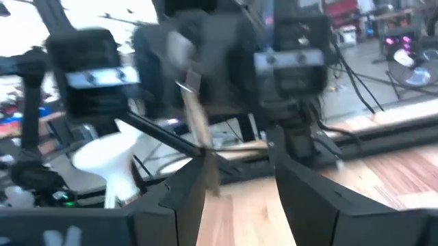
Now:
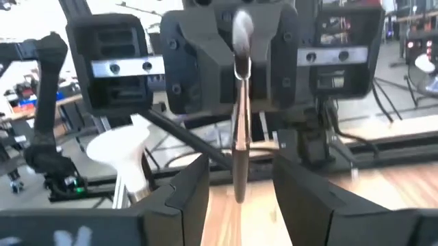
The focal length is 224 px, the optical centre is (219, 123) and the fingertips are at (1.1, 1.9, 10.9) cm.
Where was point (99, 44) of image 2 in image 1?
[75, 57]
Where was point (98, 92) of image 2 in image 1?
[77, 102]
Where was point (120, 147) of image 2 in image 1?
[107, 154]
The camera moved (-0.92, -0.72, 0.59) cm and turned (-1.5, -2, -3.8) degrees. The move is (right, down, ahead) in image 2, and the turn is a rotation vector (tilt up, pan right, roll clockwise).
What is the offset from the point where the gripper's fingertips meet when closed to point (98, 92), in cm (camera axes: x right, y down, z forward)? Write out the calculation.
Same point in image 1: (77, 102)
Lens distortion: small
Corrected for the turn = (77, 102) rotated by (1.5, 2, 3.8) degrees = (89, 88)
Shift in x = 89 - 98 = -9 px, too small to triangulate
Depth ~ 15.0 cm
Right of the camera = (x - centre x) * depth / focal length = (98 - 219) * 15.0 / 224 = -8.1 cm
Down from the camera = (y - centre y) * depth / focal length = (92 - 123) * 15.0 / 224 = -2.1 cm
Offset = (right, down, depth) - fingertips = (-8.1, -2.1, 15.0) - (1.1, 1.9, 10.9) = (-9.2, -4.0, 4.1) cm
Would the fingertips close on that exact spot? no
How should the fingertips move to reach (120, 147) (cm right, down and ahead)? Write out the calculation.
Same point in image 1: (107, 154)
Lens distortion: small
Corrected for the turn = (107, 154) rotated by (1.5, 2, 3.8) degrees = (115, 141)
Shift in y = 141 - 147 = -6 px, too small to triangulate
Depth ~ 30.7 cm
Right of the camera = (x - centre x) * depth / focal length = (120 - 219) * 30.7 / 224 = -13.6 cm
Down from the camera = (y - centre y) * depth / focal length = (147 - 123) * 30.7 / 224 = 3.3 cm
Offset = (right, down, depth) - fingertips = (-13.6, 3.3, 30.7) - (1.1, 1.9, 10.9) = (-14.7, 1.4, 19.8) cm
Would the fingertips close on that exact spot? no
